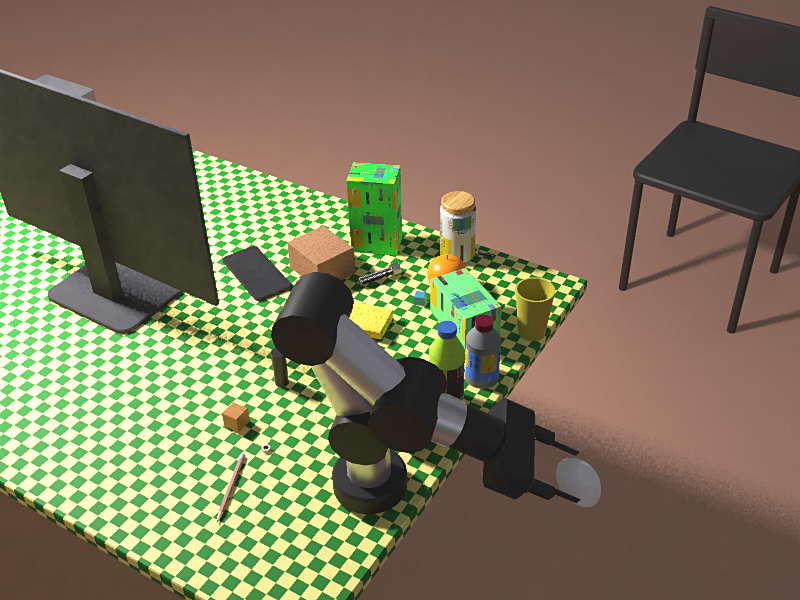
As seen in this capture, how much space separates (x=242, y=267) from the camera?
191.8 cm

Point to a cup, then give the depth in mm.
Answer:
(533, 307), 1685 mm

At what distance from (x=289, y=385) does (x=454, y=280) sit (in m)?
0.350

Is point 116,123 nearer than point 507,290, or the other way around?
point 116,123

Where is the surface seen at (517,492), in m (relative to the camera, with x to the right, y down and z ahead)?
(0.155, 0.254, 1.298)

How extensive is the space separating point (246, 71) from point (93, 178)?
309.7 centimetres

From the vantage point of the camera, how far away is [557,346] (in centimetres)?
310.2

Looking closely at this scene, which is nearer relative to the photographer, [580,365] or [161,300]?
[161,300]

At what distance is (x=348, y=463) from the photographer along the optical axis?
144.1 centimetres

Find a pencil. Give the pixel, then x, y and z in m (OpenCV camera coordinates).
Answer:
(230,486), at (-0.257, 0.283, 1.491)

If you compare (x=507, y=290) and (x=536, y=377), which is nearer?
(x=507, y=290)

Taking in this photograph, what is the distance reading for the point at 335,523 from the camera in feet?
4.733

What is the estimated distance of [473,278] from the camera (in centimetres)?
176.5

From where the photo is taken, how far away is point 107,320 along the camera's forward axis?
1799 millimetres

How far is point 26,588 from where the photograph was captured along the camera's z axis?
2448mm

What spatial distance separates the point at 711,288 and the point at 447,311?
184.5 centimetres

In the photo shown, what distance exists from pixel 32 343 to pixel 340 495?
688mm

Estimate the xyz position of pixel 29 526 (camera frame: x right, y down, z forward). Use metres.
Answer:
(-0.979, 0.598, 2.597)

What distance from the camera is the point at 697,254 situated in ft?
11.355
